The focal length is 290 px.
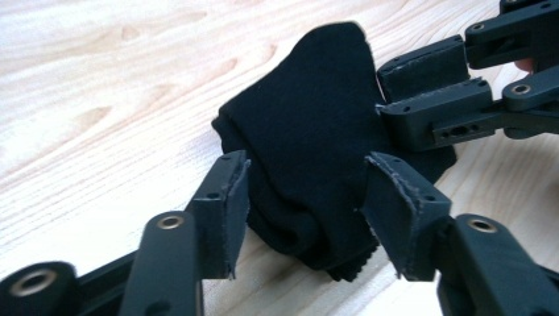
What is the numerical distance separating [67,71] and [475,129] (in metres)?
0.210

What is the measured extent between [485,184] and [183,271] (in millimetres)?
175

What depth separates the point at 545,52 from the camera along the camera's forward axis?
127mm

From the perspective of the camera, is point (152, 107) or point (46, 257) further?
point (152, 107)

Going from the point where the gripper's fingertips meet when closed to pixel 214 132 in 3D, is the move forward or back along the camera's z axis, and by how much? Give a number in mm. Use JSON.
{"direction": "forward", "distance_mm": 42}

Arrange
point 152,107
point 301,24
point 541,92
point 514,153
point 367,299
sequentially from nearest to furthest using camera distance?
1. point 541,92
2. point 367,299
3. point 152,107
4. point 514,153
5. point 301,24

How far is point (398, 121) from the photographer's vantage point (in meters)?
0.117

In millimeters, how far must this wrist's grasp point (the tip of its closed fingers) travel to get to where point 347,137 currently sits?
26

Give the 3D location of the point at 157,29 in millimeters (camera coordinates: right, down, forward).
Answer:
(-85, -90, 198)

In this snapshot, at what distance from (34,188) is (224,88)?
106mm

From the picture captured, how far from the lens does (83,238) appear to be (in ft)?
0.379

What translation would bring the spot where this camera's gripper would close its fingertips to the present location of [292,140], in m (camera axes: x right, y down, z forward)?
(-0.005, -0.015, 0.002)

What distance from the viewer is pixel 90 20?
0.632 feet

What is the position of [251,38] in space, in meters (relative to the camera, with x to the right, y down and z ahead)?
(-0.021, -0.087, 0.208)

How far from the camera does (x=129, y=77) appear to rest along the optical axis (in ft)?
0.554

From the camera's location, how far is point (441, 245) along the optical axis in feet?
0.221

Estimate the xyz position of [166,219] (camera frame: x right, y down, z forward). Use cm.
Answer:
(-2.7, 1.5, 6.8)

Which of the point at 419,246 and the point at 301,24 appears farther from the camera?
the point at 301,24

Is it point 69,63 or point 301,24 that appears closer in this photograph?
point 69,63

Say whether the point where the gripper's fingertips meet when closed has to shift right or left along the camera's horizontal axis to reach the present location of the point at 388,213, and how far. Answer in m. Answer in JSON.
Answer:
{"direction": "right", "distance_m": 0.021}

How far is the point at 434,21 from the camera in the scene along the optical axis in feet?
0.871

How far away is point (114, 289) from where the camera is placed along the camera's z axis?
61 millimetres

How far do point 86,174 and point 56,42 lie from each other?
0.104m

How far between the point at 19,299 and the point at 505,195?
8.10 inches

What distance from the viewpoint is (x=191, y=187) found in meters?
0.135

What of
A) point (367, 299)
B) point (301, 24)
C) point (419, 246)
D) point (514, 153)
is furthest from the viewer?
point (301, 24)

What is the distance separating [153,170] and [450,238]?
0.406 ft
